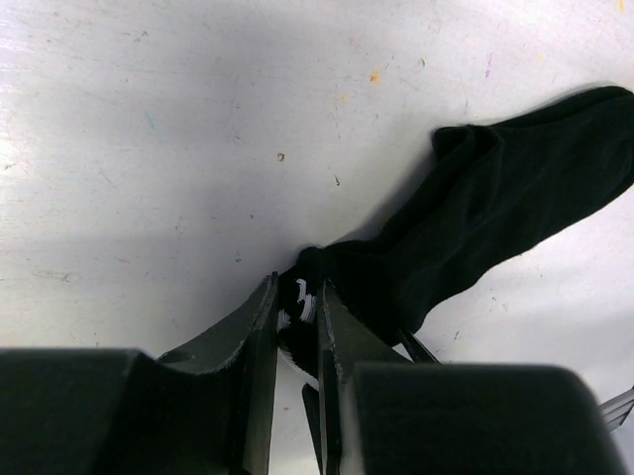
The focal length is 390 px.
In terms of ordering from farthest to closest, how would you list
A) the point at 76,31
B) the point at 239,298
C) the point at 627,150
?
the point at 627,150 > the point at 239,298 > the point at 76,31

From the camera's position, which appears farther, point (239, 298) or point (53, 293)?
point (239, 298)

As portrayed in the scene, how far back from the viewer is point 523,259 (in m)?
0.241

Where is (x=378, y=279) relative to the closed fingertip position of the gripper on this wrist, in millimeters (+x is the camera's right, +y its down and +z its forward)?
(33, -1, 17)

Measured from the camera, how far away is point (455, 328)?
236 millimetres

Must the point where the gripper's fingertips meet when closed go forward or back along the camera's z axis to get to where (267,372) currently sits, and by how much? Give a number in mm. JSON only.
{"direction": "back", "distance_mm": 49}

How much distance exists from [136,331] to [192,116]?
76mm

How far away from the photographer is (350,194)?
0.502 feet

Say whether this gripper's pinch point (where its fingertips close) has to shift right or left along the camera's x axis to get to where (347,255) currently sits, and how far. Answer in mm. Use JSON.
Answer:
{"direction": "right", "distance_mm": 19}

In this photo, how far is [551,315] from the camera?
30.0 centimetres

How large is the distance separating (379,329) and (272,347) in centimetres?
8.8

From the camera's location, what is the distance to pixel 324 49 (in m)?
0.123

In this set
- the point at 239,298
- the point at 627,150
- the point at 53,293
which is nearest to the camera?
the point at 53,293

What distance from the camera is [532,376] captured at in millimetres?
33

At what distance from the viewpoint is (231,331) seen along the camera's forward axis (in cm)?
9.1

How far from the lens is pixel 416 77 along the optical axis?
0.144 m

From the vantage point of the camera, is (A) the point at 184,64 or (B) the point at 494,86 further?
(B) the point at 494,86

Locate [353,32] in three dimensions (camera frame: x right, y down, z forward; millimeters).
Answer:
(12, -67, 125)

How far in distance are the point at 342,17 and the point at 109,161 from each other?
8.3cm

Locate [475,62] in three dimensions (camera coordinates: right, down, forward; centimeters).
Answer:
(6.4, -7.1, 15.5)

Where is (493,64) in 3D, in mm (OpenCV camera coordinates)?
(74, -73, 160)

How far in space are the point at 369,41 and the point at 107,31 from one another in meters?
0.079

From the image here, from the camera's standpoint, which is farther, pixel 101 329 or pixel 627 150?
pixel 627 150

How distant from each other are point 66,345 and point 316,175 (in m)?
0.101

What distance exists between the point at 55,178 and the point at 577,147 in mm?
232

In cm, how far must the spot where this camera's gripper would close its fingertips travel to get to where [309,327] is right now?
1.7

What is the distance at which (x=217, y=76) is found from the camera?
111mm
